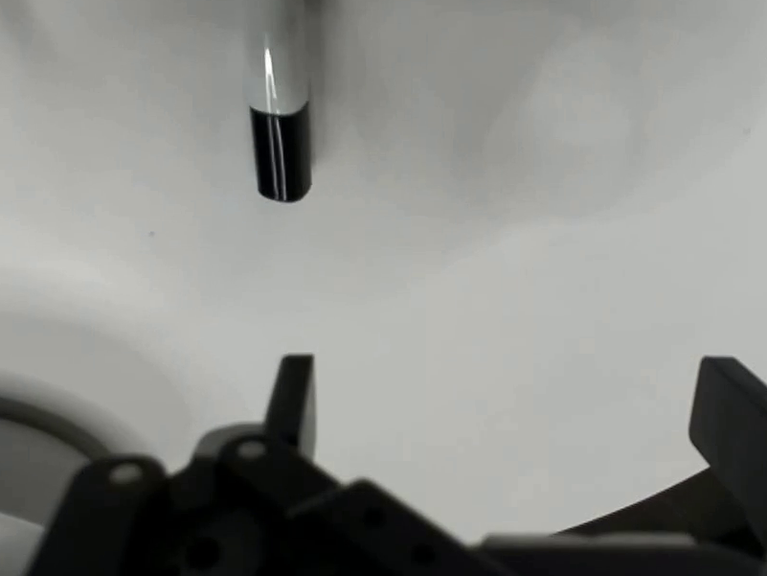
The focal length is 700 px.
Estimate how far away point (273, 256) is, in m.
0.290
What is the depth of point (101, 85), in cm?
23.3
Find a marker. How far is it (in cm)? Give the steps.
Position in the image: (277, 78)
Endpoints: (244, 79), (307, 76)
Span in the image = sqrt((307 - 244)^2 + (79 - 76)^2) = 63 px
Physical span: about 2.1 cm
Depth = focal length * physical span / span in the image = 700 * 2.1 / 63 = 23.3 cm
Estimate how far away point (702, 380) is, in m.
0.156
